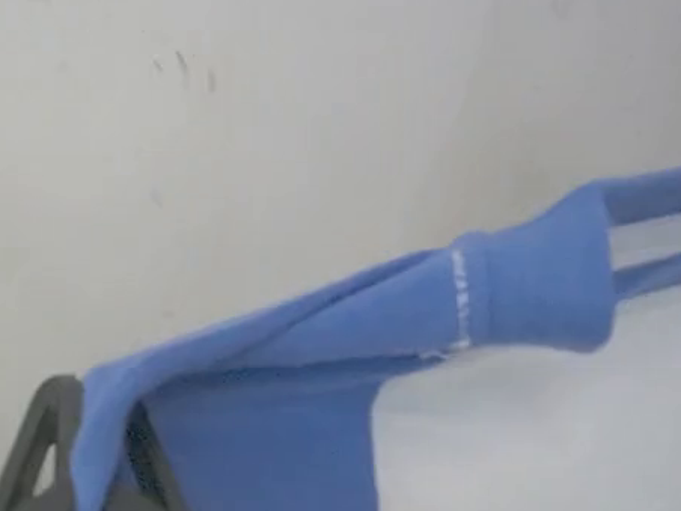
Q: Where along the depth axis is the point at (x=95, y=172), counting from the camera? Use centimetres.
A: about 38.8 centimetres
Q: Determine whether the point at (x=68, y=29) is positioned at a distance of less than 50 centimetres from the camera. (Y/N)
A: Y
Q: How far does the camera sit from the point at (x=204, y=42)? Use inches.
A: about 15.2 inches
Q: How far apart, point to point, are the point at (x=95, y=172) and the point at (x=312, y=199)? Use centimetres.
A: about 14.6 centimetres
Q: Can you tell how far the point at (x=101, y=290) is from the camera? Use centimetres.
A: about 42.9 centimetres
